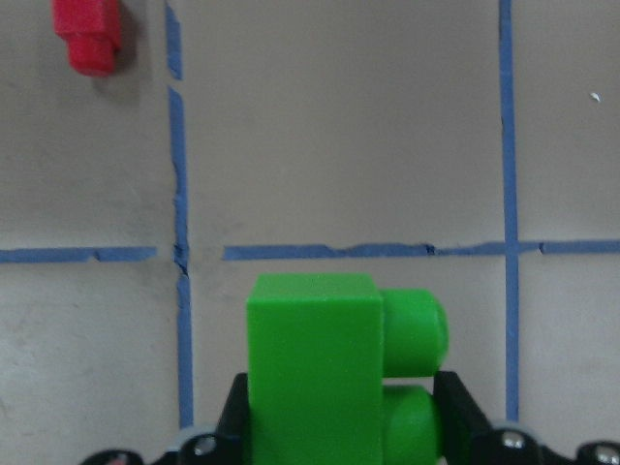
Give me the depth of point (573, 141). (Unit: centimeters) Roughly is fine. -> 33 cm
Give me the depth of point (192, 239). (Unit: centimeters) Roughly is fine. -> 31 cm
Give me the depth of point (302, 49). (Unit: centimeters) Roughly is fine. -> 32 cm
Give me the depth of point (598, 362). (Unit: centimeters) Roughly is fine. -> 34 cm
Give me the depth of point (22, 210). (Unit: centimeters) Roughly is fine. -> 31 cm
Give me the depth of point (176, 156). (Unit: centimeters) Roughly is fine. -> 31 cm
